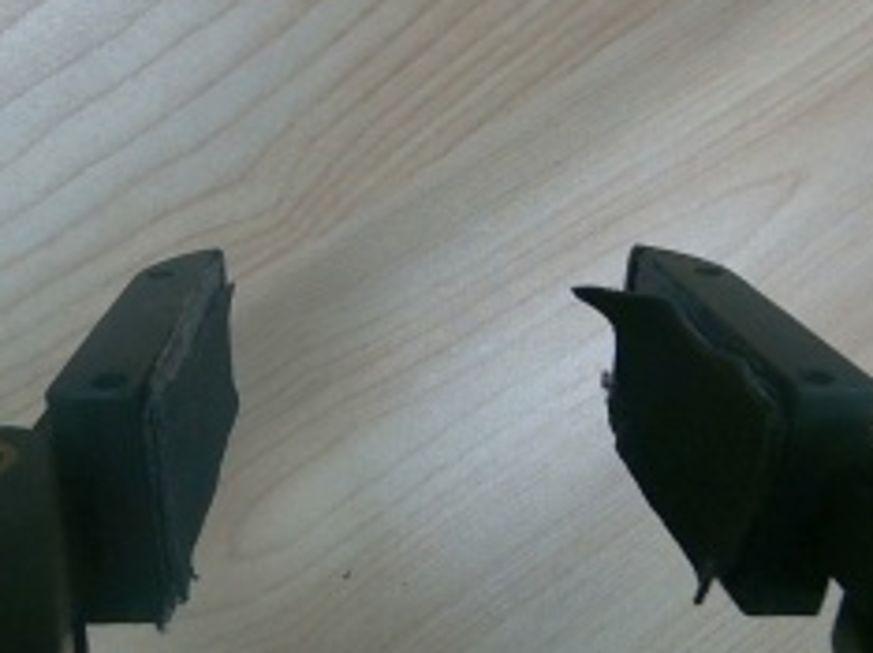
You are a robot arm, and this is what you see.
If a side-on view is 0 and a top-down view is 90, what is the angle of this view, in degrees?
78
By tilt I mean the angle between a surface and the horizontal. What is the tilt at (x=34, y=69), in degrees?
0
